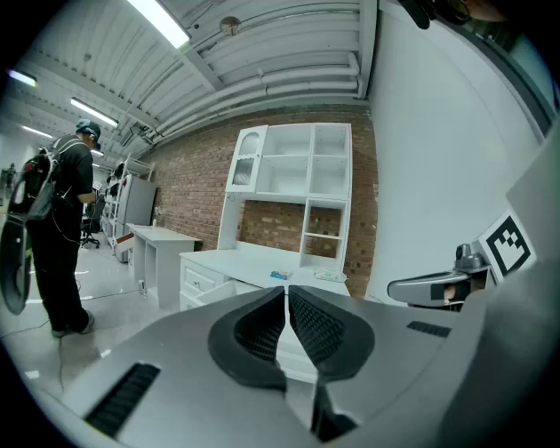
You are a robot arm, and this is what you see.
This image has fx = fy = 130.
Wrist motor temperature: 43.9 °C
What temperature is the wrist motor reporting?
The wrist motor is reporting 43.9 °C.
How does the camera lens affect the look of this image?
The view is a wide fisheye one, with curved distortion and dark corners.
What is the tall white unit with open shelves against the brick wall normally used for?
Storing and displaying things
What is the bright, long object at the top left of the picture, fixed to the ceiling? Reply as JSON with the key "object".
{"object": "ceiling light"}
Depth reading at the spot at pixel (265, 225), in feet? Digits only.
4.3
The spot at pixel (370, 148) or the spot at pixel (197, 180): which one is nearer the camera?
spot at pixel (370, 148)
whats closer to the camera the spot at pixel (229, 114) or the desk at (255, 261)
desk at (255, 261)
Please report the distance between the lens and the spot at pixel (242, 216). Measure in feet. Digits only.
4.5
